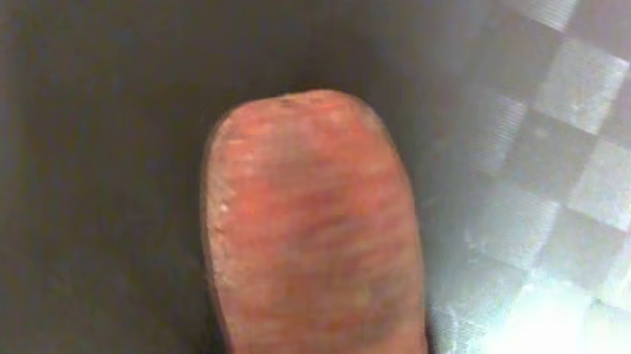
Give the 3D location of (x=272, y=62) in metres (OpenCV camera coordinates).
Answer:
(-0.007, -0.018, 0.087)

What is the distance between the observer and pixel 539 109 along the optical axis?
89 millimetres

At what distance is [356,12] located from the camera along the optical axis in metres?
0.086

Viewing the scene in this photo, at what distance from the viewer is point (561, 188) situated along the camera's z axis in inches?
3.57

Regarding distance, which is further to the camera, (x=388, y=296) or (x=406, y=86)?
(x=406, y=86)

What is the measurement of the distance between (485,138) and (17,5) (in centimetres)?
7.7

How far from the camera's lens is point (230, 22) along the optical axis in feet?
0.282

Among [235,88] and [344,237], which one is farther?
[235,88]

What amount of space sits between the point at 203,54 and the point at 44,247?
0.042 metres

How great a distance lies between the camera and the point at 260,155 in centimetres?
6.3

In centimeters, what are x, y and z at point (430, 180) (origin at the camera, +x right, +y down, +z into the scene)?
(1.9, 0.1, 9.0)

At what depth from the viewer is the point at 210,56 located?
87mm

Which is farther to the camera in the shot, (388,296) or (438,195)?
(438,195)

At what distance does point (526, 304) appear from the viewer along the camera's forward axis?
93 mm

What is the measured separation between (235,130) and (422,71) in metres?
0.036

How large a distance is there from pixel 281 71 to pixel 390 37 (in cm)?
1.8

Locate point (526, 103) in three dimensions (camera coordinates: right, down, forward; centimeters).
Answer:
(3.4, -1.2, 8.8)

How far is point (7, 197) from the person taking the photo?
3.52 inches

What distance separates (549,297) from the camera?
93 millimetres

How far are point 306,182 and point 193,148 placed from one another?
3.3 cm
